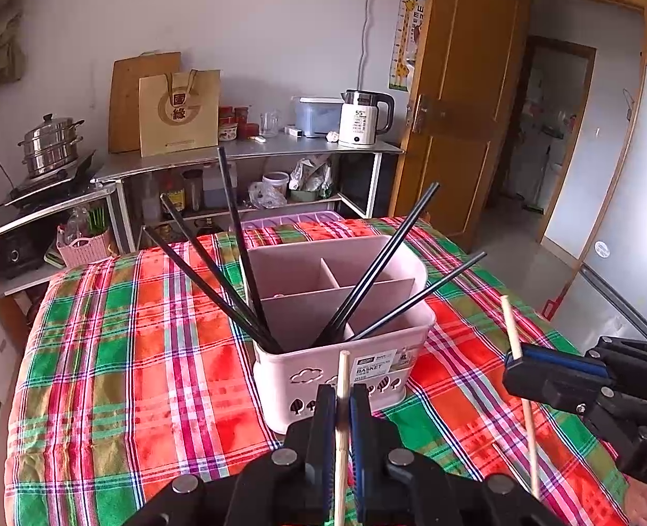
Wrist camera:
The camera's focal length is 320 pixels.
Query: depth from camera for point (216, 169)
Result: 135.1 cm.
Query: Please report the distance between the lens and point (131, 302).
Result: 39.9 cm.
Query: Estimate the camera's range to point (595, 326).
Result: 76.7 cm.
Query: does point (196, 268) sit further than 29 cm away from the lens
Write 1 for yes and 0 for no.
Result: 1
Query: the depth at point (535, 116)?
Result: 280.5 cm.
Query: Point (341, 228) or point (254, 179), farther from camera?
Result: Point (254, 179).
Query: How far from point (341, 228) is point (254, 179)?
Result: 104.3 cm.
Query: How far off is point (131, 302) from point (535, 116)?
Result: 401.0 cm.
